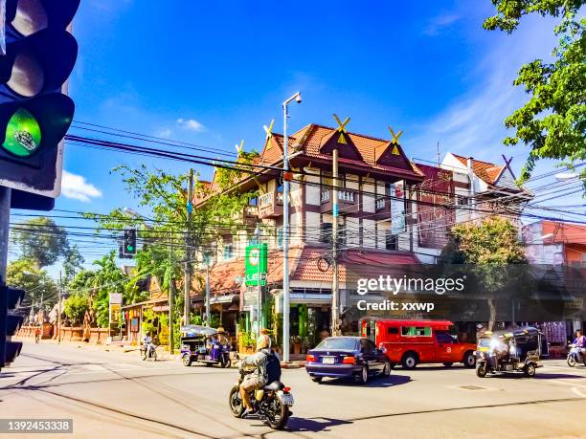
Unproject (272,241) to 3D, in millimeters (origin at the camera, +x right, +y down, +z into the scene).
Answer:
(-1298, 1389, 34562)

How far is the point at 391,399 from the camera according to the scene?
13773 mm

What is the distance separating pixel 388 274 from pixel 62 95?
100 ft

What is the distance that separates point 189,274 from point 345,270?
8.83 metres

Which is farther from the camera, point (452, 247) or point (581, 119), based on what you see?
point (452, 247)

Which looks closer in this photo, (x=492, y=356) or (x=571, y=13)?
(x=571, y=13)

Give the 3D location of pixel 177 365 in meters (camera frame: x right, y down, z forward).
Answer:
(-5.11, 6.49, 24.28)

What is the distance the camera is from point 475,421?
1066 cm

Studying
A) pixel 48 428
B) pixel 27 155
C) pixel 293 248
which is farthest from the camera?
pixel 293 248

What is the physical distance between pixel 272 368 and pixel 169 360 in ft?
63.8

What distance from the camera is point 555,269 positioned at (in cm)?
3725

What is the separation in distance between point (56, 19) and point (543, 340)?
35.7m

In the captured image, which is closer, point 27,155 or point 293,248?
point 27,155

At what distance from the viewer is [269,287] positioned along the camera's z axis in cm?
3108

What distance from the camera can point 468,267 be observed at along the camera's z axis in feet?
111

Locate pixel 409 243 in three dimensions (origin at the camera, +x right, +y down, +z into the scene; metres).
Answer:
(7.73, 1.59, 36.44)

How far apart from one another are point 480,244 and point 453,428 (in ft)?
84.7

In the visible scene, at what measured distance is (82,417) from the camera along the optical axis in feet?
34.0

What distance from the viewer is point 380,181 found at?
36.2 metres

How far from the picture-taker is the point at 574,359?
2652cm

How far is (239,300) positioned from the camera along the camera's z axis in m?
32.8

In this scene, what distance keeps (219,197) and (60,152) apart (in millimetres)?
30139

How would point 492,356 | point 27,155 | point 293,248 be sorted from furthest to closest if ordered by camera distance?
point 293,248 > point 492,356 > point 27,155
